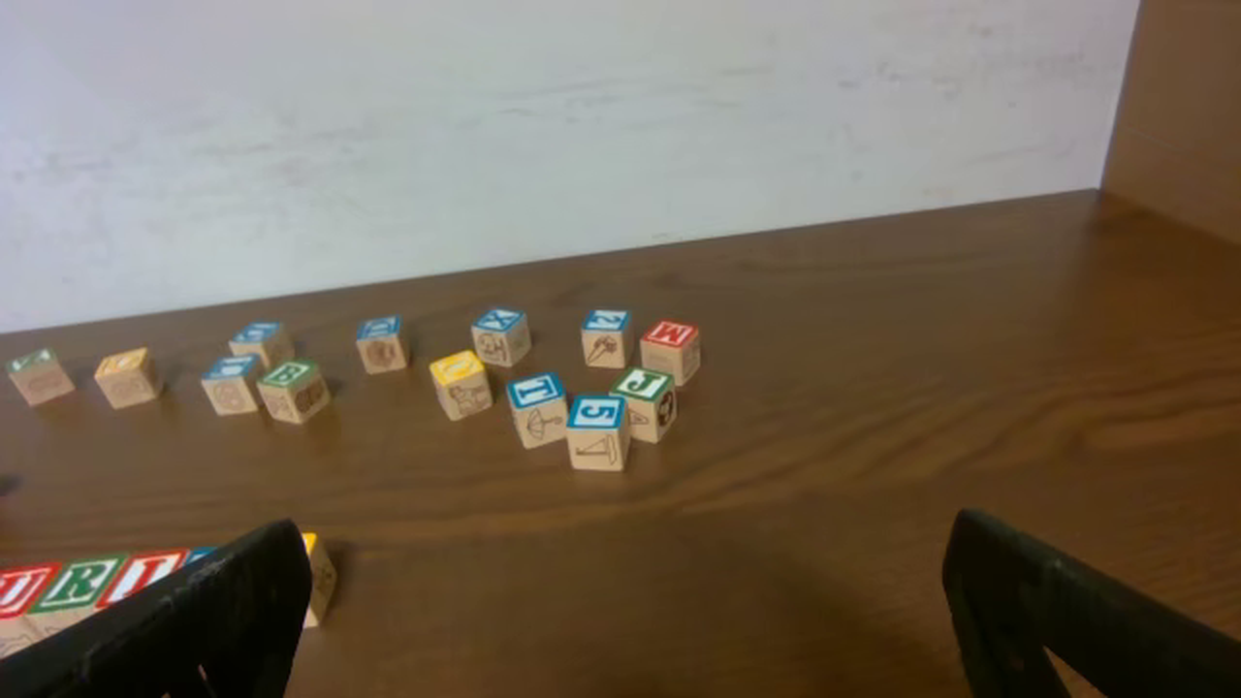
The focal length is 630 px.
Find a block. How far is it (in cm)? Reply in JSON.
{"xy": [536, 394], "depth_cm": 37.1}
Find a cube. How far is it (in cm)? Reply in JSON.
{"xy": [501, 328], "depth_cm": 44.5}
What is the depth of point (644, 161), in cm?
58.2
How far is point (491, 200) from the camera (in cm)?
58.6
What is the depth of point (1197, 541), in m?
0.28
